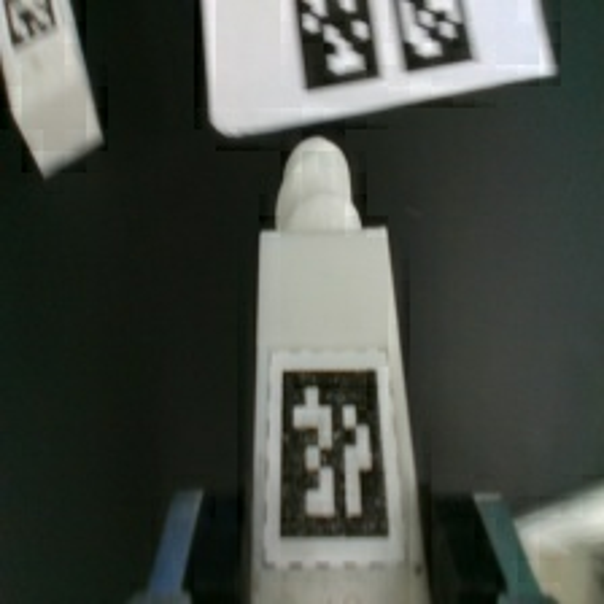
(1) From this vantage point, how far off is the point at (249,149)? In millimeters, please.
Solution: 232 mm
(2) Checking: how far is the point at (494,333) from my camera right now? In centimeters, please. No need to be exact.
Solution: 23 cm
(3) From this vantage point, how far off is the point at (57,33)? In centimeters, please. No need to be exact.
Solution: 19 cm
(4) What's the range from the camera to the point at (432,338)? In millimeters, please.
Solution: 224 mm
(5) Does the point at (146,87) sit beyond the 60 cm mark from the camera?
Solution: no
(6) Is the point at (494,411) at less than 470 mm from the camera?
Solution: yes
